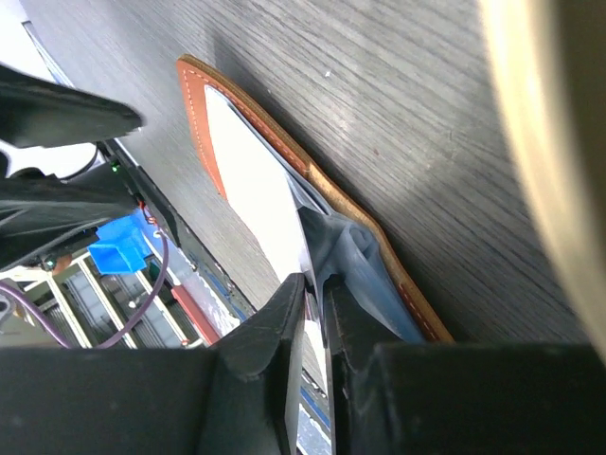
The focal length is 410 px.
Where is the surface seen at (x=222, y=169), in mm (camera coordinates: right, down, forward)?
(-34, -25, 178)

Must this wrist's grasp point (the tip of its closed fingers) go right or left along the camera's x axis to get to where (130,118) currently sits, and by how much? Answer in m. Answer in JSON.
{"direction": "left", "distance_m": 0.076}

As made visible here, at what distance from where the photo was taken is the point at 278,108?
0.128 m

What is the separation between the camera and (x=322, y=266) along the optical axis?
0.421 feet

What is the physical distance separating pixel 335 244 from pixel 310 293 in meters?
0.026

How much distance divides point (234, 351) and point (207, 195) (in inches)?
7.97

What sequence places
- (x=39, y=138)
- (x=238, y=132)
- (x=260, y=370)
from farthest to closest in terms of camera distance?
(x=39, y=138), (x=238, y=132), (x=260, y=370)

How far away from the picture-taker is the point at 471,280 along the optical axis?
0.317 feet

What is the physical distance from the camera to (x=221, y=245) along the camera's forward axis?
0.326 metres

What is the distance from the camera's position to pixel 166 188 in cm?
38.6

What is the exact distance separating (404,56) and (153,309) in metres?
4.293

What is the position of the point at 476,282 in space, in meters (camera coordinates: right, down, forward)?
(0.041, 0.013, 0.095)

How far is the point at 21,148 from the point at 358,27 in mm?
185

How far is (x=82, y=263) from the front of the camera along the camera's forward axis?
4113 millimetres

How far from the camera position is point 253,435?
0.186 ft

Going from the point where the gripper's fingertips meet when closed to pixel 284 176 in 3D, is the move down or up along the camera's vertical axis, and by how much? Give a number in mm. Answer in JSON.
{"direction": "up", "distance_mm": 36}

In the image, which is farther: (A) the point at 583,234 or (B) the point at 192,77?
(B) the point at 192,77

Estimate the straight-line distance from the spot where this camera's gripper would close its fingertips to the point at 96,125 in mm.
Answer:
115

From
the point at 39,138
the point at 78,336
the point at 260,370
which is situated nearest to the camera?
the point at 260,370

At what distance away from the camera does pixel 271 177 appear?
0.141 meters

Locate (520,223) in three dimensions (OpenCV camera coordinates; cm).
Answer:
(4.1, -0.1, 7.5)

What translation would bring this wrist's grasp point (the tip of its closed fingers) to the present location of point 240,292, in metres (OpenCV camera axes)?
(-0.059, 0.039, 0.225)

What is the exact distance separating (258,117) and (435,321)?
8.1 centimetres

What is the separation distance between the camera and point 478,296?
0.097 metres

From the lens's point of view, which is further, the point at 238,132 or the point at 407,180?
the point at 238,132

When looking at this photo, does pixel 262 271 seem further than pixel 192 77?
Yes

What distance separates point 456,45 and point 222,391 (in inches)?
2.46
